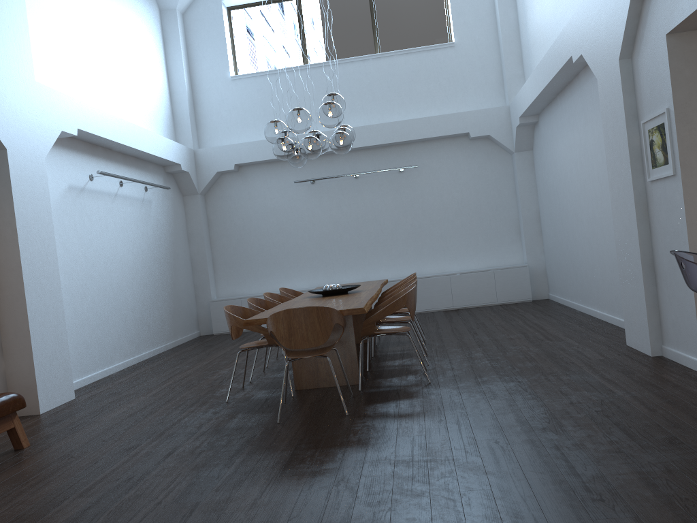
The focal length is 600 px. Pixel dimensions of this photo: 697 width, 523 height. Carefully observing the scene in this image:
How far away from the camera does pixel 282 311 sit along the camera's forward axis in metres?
4.47

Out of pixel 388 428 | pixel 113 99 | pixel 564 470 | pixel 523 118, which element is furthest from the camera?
pixel 523 118

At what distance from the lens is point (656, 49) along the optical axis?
461cm

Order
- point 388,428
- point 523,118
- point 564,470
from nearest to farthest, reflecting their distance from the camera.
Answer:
point 564,470, point 388,428, point 523,118

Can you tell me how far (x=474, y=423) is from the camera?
3884mm

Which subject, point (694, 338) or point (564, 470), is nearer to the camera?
point (564, 470)

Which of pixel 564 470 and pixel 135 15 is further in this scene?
pixel 135 15

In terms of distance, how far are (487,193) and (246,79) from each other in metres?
4.82

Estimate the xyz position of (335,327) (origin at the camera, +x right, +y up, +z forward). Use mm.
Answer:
(-120, -591, 5436)

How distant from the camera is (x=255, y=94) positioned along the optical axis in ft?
36.2

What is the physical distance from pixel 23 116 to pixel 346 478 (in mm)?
5017

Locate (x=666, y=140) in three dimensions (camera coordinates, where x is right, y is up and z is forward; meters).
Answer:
(2.42, 0.92, 4.60)

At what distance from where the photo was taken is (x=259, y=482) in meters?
3.30

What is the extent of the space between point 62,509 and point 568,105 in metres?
7.17

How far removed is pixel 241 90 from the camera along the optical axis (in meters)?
11.1

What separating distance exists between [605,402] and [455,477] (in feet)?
5.03

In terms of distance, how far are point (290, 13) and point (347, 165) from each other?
3.09 metres

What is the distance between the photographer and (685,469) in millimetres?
2819

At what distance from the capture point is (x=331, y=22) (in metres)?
11.2

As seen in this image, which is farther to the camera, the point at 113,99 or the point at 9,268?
the point at 113,99

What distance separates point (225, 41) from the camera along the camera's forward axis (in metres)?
11.1

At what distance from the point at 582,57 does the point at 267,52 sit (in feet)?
22.0

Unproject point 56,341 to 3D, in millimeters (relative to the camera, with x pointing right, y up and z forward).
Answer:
(-2974, -814, 6140)
